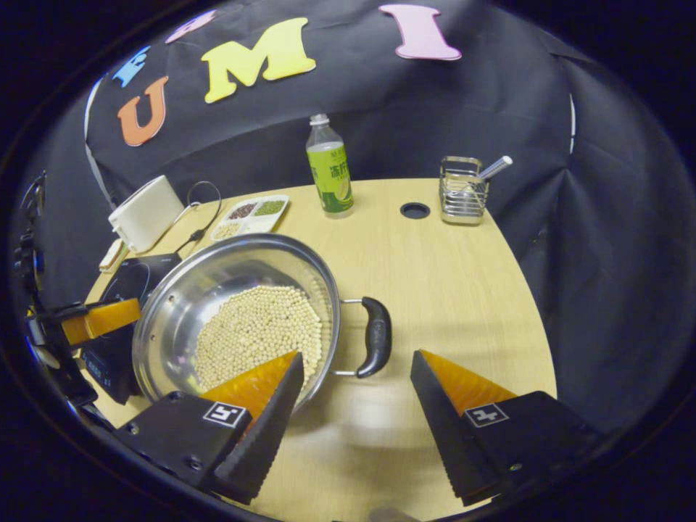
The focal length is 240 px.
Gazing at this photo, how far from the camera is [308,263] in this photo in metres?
0.256

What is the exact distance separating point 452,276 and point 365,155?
0.480 m

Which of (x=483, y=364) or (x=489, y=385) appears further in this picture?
(x=483, y=364)

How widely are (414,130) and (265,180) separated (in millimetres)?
475

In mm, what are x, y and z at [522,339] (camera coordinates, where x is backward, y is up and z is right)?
(-195, -100, 196)

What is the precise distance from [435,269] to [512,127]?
0.548 m

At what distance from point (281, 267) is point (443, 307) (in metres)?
0.208

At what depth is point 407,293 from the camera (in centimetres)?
28.0

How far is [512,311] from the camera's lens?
0.225 meters

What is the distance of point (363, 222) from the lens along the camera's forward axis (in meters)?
0.409

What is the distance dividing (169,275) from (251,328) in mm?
152

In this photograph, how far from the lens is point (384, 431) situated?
16.0 centimetres

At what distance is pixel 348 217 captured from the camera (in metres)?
0.430

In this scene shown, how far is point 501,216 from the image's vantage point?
0.639 m

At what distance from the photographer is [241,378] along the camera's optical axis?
10.0 cm

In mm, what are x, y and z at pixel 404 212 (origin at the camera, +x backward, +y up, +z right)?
(-412, 101, 104)

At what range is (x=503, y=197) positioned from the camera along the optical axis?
0.587 m

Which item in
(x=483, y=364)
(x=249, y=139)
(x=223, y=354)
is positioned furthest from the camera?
(x=249, y=139)

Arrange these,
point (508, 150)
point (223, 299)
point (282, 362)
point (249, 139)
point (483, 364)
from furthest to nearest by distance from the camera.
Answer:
point (249, 139) → point (508, 150) → point (223, 299) → point (483, 364) → point (282, 362)

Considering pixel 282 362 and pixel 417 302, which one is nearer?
pixel 282 362

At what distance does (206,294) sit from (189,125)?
0.667m

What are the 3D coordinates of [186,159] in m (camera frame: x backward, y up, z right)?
(-0.594, 0.404, -0.564)

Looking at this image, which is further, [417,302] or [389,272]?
[389,272]
